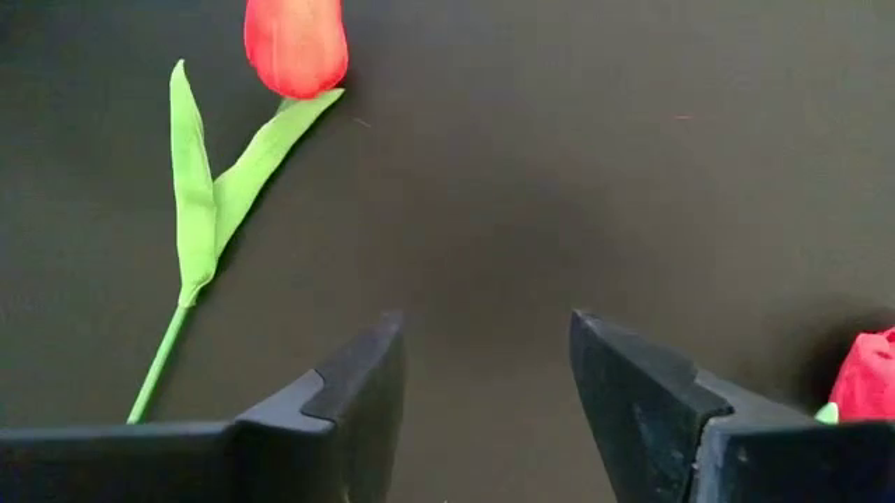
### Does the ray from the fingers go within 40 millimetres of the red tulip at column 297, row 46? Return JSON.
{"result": false}

